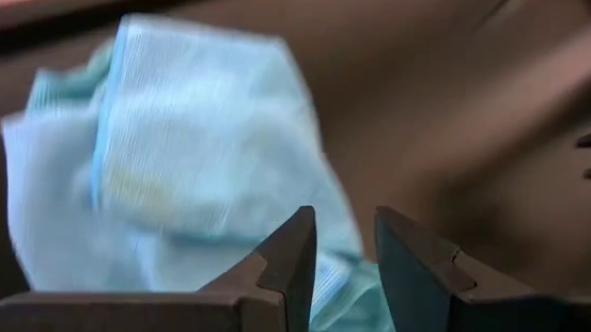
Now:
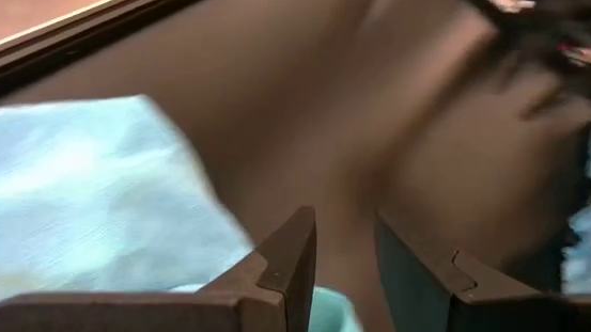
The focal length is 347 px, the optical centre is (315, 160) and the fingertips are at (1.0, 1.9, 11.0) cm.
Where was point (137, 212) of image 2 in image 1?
[261, 157]
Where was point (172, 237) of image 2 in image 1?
[287, 192]
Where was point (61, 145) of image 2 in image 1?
[208, 70]
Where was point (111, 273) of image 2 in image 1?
[235, 211]
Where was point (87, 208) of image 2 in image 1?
[220, 139]
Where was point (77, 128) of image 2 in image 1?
[221, 57]
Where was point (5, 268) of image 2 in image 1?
[147, 176]
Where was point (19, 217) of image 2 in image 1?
[165, 129]
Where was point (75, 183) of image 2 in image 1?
[213, 111]
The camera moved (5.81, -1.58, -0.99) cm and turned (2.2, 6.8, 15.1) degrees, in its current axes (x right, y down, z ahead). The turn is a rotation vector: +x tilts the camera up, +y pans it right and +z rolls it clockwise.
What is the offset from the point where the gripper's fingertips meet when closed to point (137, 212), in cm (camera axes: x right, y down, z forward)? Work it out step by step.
Match in image 1: (261, 157)
Lens distortion: small
Corrected for the turn = (261, 157) rotated by (-2.2, -6.8, -15.1) degrees = (221, 190)
Parallax in x = 221 − 137 = 84 px
Pixels from centre = 221 − 315 = -94 px
Depth = (focal length × move right − pixels from centre × move ahead) / parallax = (347 × 5.81 − (-94) × (-0.99)) / 84 = (2016.07 − 93.06) / 84 = 1923.01 / 84 = 22.9 cm
Right of the camera = (x − centre x) × depth / focal length = (137 − 315) × 22.9 / 347 = -11.7 cm
Down from the camera = (y − centre y) × depth / focal length = (212 − 160) × 22.9 / 347 = 3.4 cm
From the fingertips = (right, down, depth) − fingertips = (-11.7, 3.4, 22.9) − (1.0, 1.9, 11.0) = (-12.7, 1.5, 11.9) cm
Between the fingers? no
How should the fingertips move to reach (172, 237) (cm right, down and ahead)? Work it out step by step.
Match in image 1: (287, 192)
Lens distortion: small
Corrected for the turn = (287, 192) rotated by (-2.2, -6.8, -15.1) degrees = (257, 218)
Parallax in x = 257 − 172 = 85 px
Pixels from centre = 257 − 315 = -58 px
Depth = (focal length × move right − pixels from centre × move ahead) / parallax = (347 × 5.81 − (-58) × (-0.99)) / 85 = (2016.07 − 57.42) / 85 = 1958.65 / 85 = 23.0 cm
Right of the camera = (x − centre x) × depth / focal length = (172 − 315) × 23.0 / 347 = -9.5 cm
Down from the camera = (y − centre y) × depth / focal length = (237 − 160) × 23.0 / 347 = 5.1 cm
From the fingertips = (right, down, depth) − fingertips = (-9.5, 5.1, 23.0) − (1.0, 1.9, 11.0) = (-10.5, 3.2, 12.0) cm
Between the fingers? no
